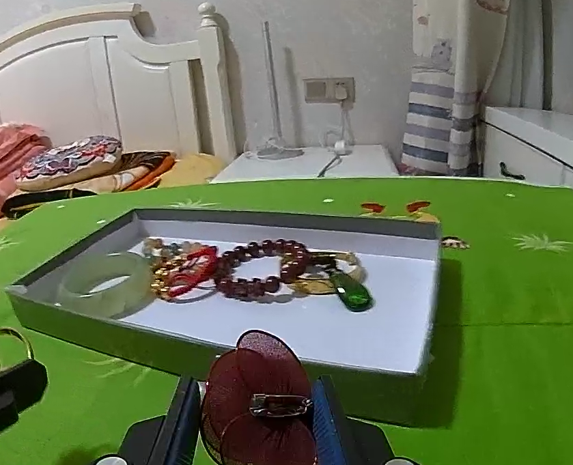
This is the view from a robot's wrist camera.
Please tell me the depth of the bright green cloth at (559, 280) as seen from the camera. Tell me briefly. I'd say 11 inches.
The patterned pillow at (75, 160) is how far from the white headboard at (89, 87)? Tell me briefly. Close to 19 inches.
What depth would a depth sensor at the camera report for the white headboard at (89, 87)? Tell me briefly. Its depth is about 58 inches.
